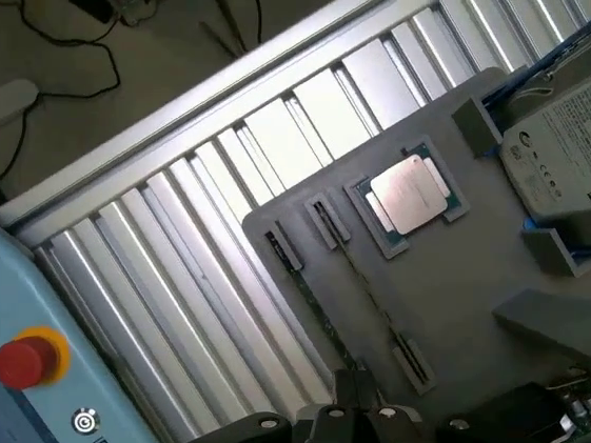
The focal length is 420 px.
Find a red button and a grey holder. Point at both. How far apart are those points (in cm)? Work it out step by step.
Red button: at (24, 362), depth ≈ 23.3 cm
Grey holder: at (481, 134), depth ≈ 25.4 cm
Offset across the image ≈ 30.0 cm
Depth offset = 25.4 - 23.3 = 2.1 cm
Straight-line distance = sqrt(offset across the image^2 + depth offset^2) = sqrt(30.0^2 + 2.1^2) = 30.1 cm
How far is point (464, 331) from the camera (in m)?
0.285
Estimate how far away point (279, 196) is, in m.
0.283
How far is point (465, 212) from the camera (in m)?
0.272
